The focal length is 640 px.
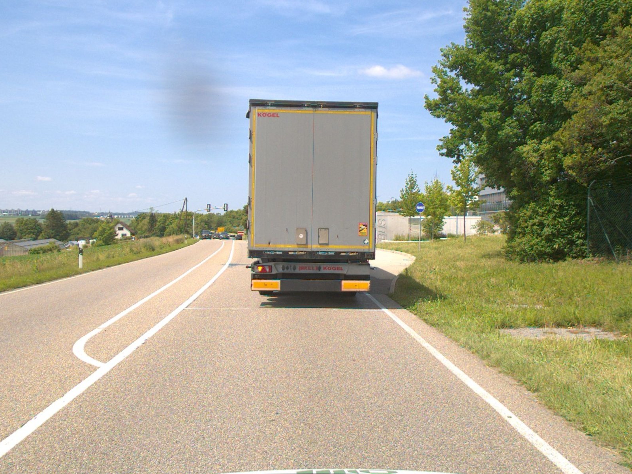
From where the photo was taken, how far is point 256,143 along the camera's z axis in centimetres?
1200

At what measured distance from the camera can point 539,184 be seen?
22.7m

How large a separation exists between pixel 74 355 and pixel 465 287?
10.9 metres

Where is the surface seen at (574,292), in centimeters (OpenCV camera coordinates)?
(596, 123, 1474)

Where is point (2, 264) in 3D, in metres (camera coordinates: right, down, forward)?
(-10.97, 0.93, 22.30)

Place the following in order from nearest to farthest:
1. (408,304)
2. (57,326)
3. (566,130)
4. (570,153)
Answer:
(57,326) → (408,304) → (566,130) → (570,153)

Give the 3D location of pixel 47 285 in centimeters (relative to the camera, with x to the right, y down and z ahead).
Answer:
(-792, 136, 1881)

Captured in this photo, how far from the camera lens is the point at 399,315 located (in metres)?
11.8

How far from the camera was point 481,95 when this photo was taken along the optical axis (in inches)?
903

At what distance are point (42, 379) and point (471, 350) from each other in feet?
16.9

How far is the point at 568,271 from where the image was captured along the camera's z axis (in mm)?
17946

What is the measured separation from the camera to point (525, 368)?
702 centimetres

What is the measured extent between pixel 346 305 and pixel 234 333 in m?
4.05

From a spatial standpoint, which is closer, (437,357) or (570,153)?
(437,357)

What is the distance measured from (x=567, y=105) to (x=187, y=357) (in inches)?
570

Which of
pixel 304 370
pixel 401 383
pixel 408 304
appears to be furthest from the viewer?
pixel 408 304

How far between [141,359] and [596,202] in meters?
18.9

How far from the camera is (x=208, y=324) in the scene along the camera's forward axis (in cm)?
1029

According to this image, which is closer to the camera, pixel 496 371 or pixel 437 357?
pixel 496 371

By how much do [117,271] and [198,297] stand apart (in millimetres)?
11759

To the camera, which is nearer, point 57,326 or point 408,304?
point 57,326

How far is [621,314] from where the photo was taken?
10967mm

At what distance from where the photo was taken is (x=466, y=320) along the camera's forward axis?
1048 centimetres
